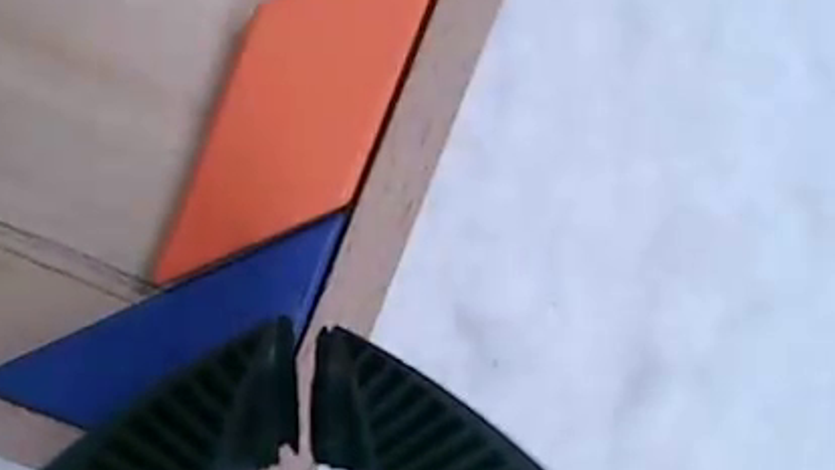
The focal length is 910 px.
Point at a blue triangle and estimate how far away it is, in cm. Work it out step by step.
Position in the image: (172, 323)
Edge pixels: (23, 406), (327, 265)
Span in pixels = √((327 - 23)² + (406 - 265)²) = 335 px
True span ≈ 5.6 cm
Depth = focal length × true span / span in pixels = 910 × 5.6 / 335 = 15.2 cm
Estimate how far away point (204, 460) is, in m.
0.097
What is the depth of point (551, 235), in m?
0.158
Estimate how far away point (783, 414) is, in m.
0.160
